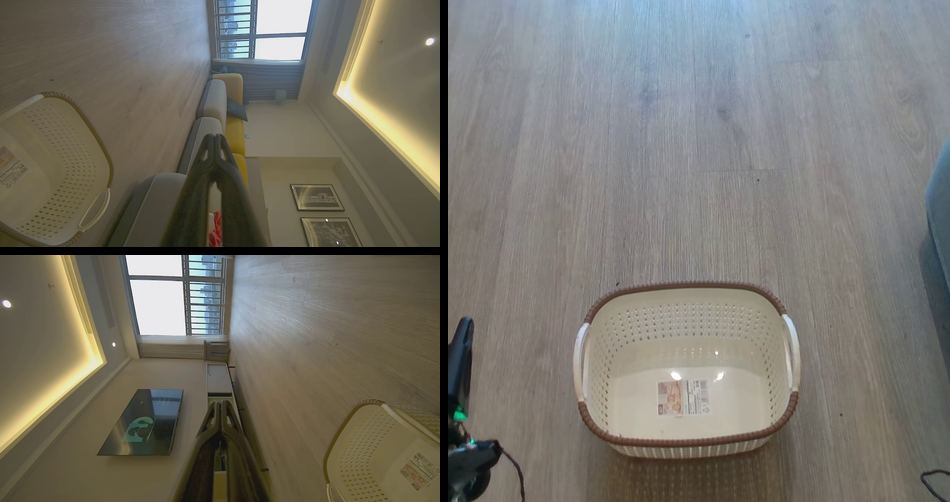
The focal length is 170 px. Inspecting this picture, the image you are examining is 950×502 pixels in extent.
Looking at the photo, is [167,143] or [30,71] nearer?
[30,71]

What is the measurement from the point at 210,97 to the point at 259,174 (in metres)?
1.27

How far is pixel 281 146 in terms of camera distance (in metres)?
2.91

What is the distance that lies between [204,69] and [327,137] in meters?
2.65

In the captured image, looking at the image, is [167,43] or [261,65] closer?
[167,43]

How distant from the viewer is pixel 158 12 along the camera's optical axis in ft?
3.70

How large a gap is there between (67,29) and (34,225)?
53.9cm

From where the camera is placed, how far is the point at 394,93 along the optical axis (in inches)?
92.50

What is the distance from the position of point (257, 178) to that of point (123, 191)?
180.2 centimetres

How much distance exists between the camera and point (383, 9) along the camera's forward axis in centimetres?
243.0

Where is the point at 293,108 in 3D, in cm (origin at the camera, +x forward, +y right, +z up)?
(407.3, 183.8, 21.8)

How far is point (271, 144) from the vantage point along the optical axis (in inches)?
116.10

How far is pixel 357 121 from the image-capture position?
287.9cm

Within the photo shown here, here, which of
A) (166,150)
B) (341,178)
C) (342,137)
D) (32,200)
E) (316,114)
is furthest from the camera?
(316,114)

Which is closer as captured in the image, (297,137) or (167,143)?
(167,143)

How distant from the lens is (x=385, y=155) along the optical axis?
7.466ft

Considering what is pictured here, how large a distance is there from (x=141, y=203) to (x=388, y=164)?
123.00 inches

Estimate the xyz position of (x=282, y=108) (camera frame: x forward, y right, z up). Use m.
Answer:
(4.054, 1.558, 0.216)

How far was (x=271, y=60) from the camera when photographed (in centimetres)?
417.7

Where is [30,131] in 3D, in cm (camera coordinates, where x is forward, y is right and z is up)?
(36.8, -43.4, -3.1)

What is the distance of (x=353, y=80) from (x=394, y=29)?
1017 millimetres

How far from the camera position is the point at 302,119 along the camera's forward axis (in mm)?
3679

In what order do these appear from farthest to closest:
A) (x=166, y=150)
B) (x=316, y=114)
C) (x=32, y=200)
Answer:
(x=316, y=114) → (x=166, y=150) → (x=32, y=200)
